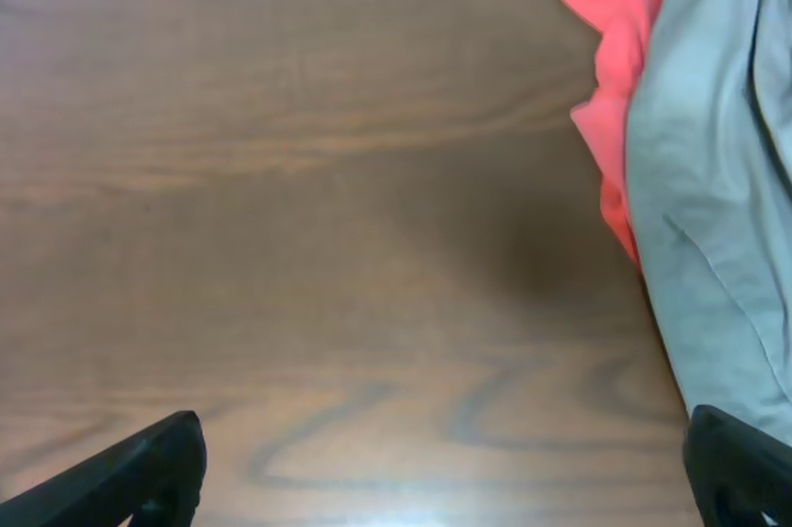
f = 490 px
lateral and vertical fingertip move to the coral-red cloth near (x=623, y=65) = 0.136 m right / 0.059 m up
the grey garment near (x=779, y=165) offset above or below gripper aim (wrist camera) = 0.002 m up
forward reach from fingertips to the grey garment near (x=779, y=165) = 0.246 m
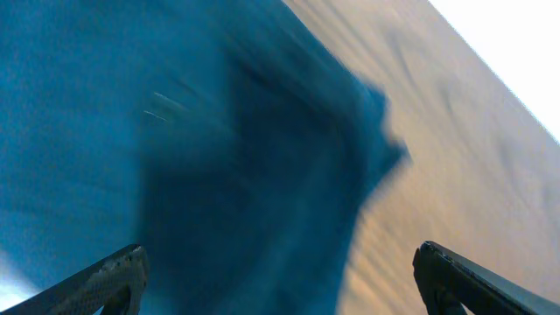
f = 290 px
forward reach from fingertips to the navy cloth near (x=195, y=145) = 0.120 m
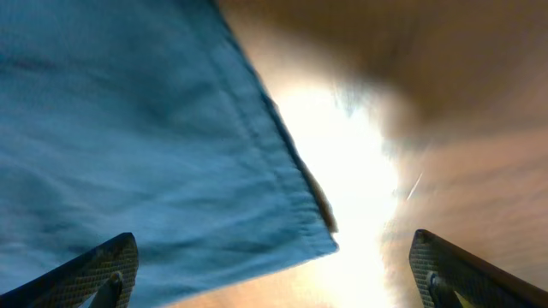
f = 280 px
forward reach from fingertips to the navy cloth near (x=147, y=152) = 0.062 m
